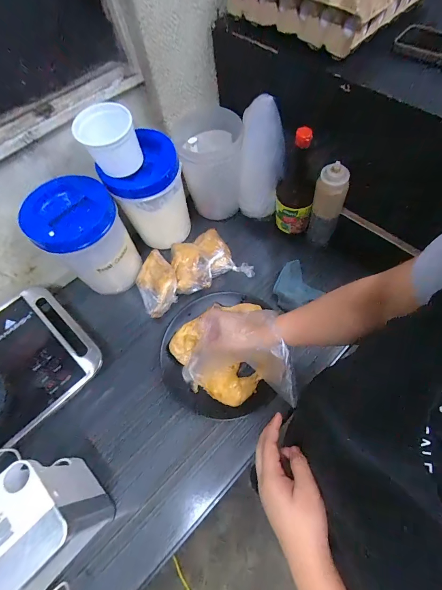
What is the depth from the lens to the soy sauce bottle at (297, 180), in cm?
68.4
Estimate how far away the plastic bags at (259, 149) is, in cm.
67.8
